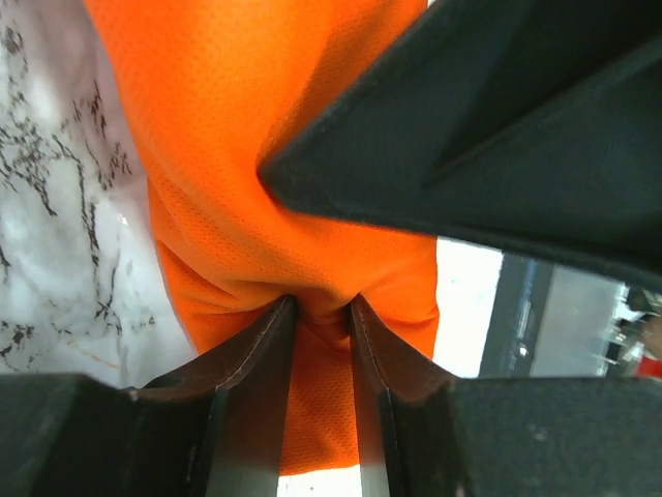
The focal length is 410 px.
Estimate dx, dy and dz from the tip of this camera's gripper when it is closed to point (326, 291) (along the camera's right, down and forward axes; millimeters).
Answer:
(4, -7, -26)

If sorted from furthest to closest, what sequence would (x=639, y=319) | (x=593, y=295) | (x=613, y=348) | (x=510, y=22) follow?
(x=639, y=319) → (x=613, y=348) → (x=593, y=295) → (x=510, y=22)

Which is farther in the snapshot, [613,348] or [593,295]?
[613,348]

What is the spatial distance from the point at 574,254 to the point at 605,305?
67.7 centimetres

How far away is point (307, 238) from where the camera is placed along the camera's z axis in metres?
0.108

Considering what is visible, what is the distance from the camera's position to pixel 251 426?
81 mm

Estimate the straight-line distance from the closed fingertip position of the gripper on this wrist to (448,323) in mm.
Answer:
146

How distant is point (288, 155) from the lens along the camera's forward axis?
87mm

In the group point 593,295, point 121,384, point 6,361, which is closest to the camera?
point 6,361

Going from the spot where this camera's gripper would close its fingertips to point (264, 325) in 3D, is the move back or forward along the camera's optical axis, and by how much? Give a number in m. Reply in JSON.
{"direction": "back", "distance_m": 0.038}

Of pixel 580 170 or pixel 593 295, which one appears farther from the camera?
pixel 593 295

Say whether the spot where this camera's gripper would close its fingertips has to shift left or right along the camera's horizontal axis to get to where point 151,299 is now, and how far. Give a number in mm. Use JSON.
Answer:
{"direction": "left", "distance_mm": 50}

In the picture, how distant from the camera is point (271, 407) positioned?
0.104 metres

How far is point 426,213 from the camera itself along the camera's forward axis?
82mm

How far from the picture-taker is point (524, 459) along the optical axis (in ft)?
0.096

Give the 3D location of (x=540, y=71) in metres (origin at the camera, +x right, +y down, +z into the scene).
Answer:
(0.033, -0.029, 0.064)

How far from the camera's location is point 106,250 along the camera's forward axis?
0.112 metres

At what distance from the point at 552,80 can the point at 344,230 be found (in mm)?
67

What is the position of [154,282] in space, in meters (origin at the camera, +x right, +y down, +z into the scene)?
(-0.055, 0.009, 0.123)

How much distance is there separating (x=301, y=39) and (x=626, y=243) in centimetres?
7.7

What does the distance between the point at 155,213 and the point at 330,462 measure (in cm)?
10.2

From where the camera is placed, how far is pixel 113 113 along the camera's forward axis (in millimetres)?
106

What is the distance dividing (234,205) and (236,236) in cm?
1.0

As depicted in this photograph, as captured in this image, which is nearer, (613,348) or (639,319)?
(613,348)

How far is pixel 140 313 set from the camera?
4.82 inches

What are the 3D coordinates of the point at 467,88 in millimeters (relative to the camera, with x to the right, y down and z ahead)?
(23, -28, 69)

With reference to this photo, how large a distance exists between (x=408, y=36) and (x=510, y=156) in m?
0.027
